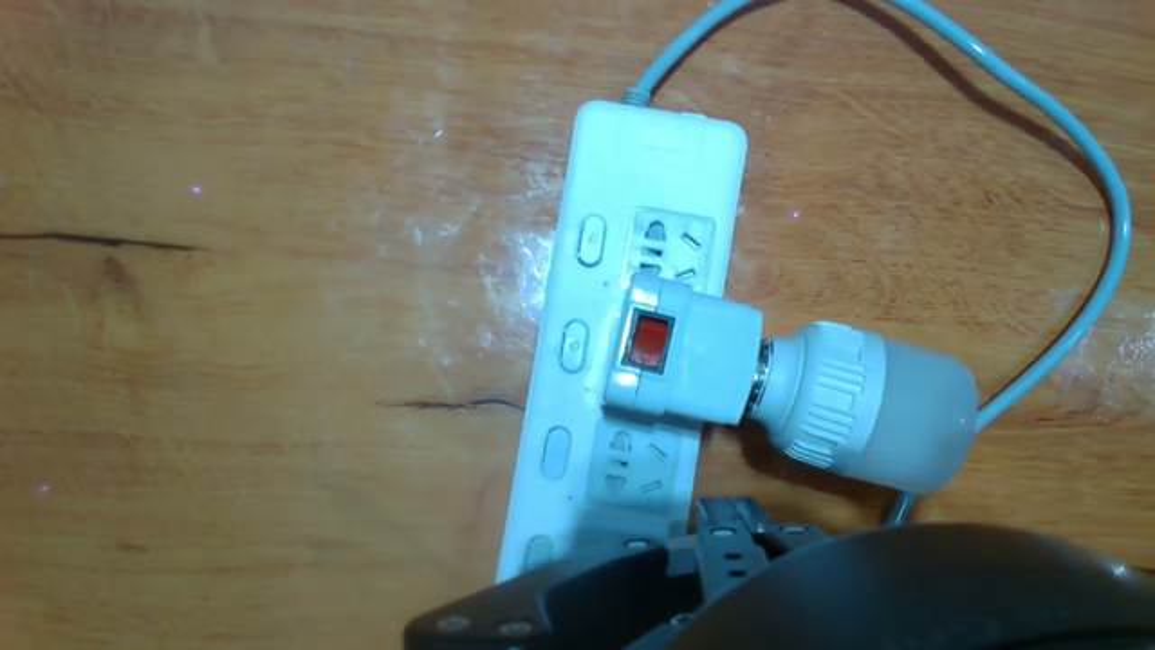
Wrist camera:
Prompt: How long is the white bulb in actual size? In cm, please.
Response: 6.9

Prompt: For the strip and the white bulb, which is farther from the camera?
Response: strip

Prompt: Measured side to side, is the white bulb larger than 3.5 cm? True or false?
Response: True

Prompt: I need the actual distance from the holder @ (677, 358) to the strip @ (621, 199), not the on-screen one. In cm, please.
Response: 9.1

